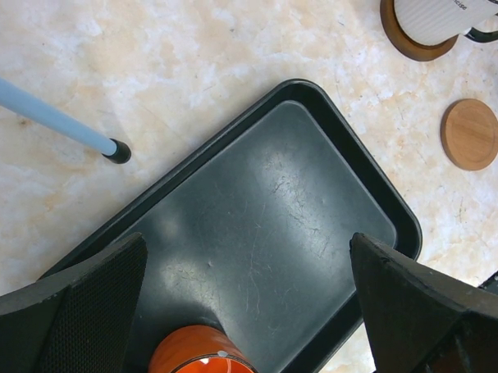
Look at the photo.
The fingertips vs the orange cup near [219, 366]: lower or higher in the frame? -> higher
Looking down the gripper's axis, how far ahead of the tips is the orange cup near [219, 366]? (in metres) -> 0.011
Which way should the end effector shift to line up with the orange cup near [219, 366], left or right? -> left
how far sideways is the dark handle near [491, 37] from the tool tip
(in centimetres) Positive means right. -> 27.1
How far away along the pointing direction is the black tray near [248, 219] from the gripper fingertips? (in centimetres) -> 13.1
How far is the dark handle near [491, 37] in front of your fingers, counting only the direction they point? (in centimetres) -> 30.7
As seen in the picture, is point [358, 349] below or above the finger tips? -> below
